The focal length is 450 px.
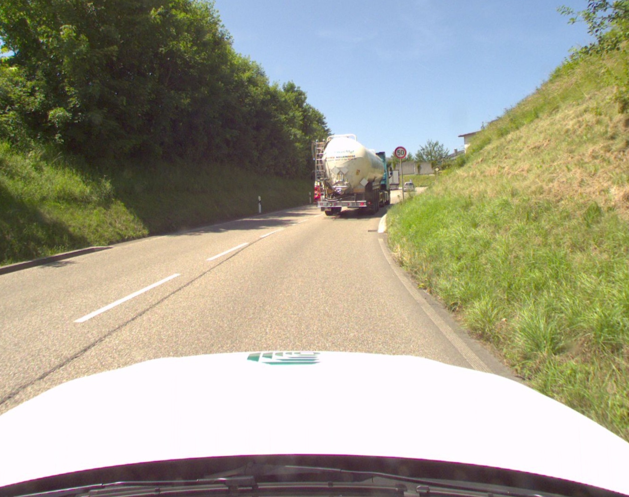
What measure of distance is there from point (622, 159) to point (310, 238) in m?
8.48

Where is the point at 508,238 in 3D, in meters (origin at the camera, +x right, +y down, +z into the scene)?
(2.48, -0.17, 6.11)

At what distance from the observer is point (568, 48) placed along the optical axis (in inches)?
224

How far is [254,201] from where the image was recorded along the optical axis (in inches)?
1154

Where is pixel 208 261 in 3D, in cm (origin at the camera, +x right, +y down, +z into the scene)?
(-225, 25, 932)

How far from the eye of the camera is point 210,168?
95.1 feet

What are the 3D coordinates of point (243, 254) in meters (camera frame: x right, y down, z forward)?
(-1.69, 0.11, 10.34)

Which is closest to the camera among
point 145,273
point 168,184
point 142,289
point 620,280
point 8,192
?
point 620,280

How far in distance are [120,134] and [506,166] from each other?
1417 cm

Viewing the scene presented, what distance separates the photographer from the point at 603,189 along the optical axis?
5601 mm

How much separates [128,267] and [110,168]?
440 inches

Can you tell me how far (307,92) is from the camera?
168ft

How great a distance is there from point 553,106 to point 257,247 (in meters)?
9.37

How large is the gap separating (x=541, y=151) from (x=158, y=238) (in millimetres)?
10845

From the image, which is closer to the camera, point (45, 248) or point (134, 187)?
point (45, 248)

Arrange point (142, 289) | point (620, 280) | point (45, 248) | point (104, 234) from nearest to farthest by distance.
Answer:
point (620, 280)
point (142, 289)
point (45, 248)
point (104, 234)

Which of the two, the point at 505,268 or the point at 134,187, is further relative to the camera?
the point at 134,187

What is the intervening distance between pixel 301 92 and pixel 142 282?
47.7 metres

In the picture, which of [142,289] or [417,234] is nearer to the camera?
[142,289]

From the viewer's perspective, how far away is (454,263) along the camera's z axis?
6487 millimetres

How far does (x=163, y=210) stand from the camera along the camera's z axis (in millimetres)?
18030

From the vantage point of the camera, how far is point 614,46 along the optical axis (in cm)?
607

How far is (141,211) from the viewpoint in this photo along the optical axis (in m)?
16.4
